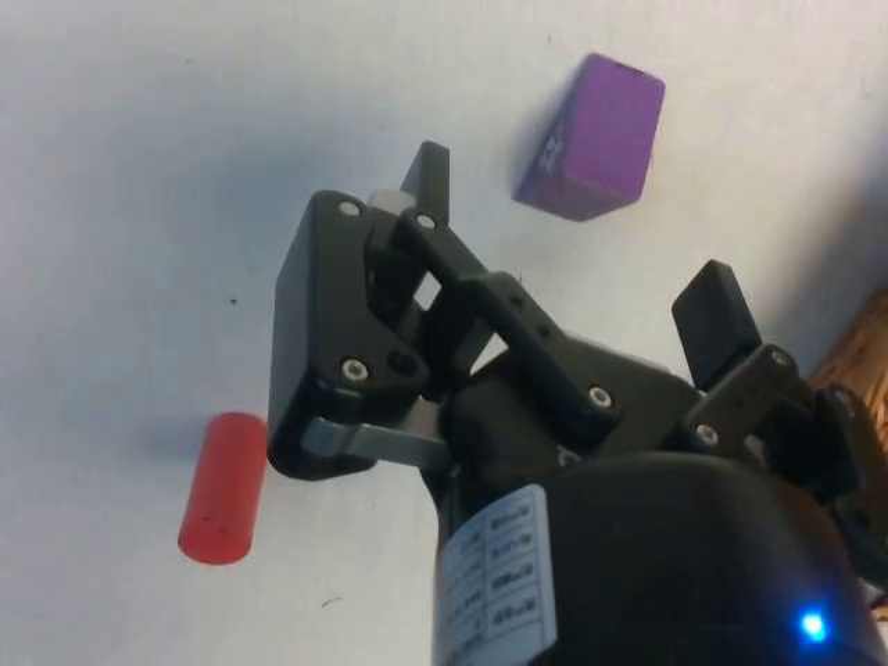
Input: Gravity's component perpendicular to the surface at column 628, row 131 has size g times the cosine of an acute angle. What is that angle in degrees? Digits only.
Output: 44
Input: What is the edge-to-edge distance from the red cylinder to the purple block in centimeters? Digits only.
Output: 15.7
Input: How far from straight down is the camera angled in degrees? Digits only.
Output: 41
